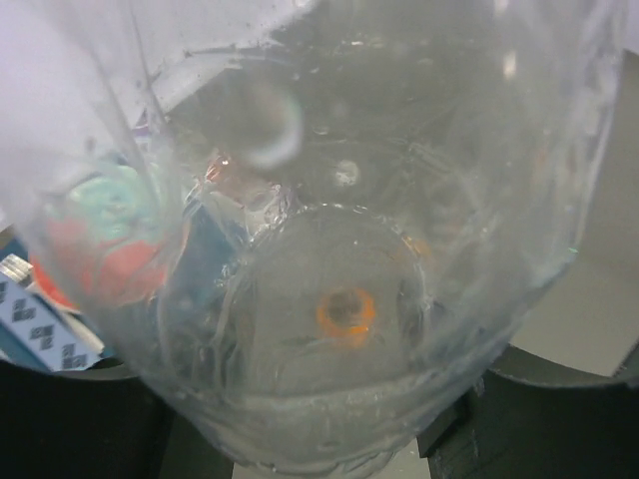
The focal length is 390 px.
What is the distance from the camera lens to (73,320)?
1.639 ft

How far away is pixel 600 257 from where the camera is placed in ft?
1.575

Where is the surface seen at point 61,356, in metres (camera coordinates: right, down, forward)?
(-0.329, 0.146, 0.482)

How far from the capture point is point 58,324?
1.638 feet

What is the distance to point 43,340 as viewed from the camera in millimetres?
493

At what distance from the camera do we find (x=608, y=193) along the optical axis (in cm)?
51.4

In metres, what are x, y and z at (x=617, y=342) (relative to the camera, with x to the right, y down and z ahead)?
(0.334, 0.117, 0.439)

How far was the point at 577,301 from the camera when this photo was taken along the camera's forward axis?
46.1 centimetres

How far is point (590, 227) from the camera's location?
0.497 meters

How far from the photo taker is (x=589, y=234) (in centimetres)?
49.3

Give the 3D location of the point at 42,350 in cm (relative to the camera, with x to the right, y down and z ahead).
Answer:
(-35.7, 14.0, 48.8)

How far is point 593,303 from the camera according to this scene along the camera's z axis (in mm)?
458
